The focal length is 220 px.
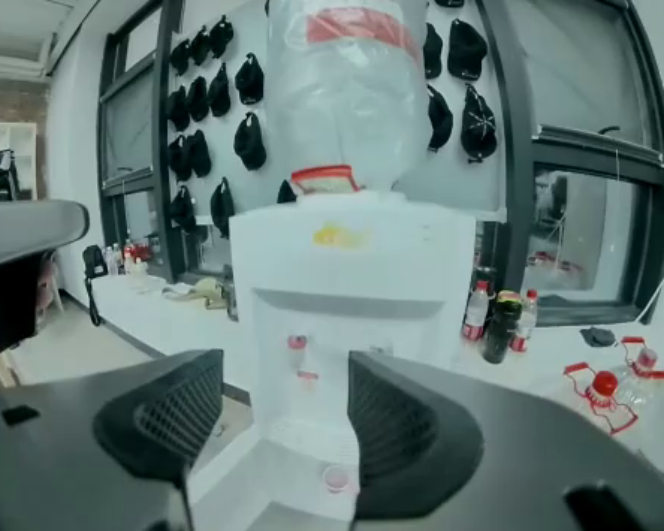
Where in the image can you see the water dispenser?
(337, 271)

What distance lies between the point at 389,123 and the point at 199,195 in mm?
1137

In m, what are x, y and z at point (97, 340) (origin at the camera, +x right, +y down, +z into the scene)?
(-1.547, 0.562, 1.018)

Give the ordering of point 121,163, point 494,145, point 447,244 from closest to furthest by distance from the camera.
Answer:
point 447,244 < point 494,145 < point 121,163

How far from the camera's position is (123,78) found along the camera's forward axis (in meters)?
0.86

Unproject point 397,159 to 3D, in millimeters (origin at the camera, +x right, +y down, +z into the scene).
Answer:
(92, -142, 288)

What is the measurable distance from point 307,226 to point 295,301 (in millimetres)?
120

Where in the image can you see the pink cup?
[334,479]

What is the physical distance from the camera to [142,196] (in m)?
1.23

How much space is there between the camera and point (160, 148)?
3.053ft

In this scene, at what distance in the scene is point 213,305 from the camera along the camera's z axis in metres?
0.93

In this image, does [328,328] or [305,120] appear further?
[328,328]

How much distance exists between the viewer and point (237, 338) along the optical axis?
2.691ft

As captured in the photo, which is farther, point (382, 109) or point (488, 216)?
point (488, 216)

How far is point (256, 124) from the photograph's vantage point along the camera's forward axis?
85.6 cm

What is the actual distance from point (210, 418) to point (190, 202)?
128.1 cm

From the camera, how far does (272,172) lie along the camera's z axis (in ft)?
3.04

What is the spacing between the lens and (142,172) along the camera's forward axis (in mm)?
1022

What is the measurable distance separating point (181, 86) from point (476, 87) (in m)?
1.45
